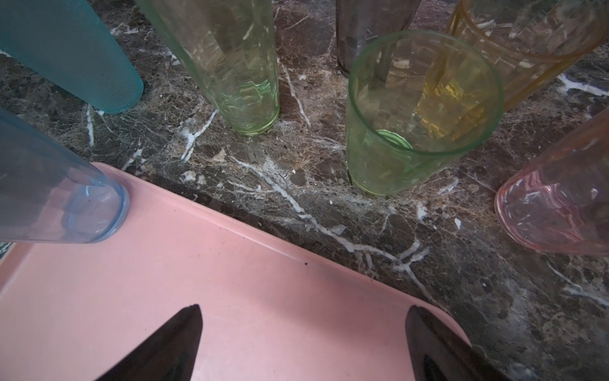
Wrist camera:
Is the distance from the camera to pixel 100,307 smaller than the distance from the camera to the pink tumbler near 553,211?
Nope
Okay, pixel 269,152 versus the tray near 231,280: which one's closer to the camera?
The tray near 231,280
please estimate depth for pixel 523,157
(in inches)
~7.9 inches
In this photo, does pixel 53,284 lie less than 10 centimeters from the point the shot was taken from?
Nope
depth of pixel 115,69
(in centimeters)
~21.9 centimeters
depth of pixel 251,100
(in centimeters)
~18.1 centimeters
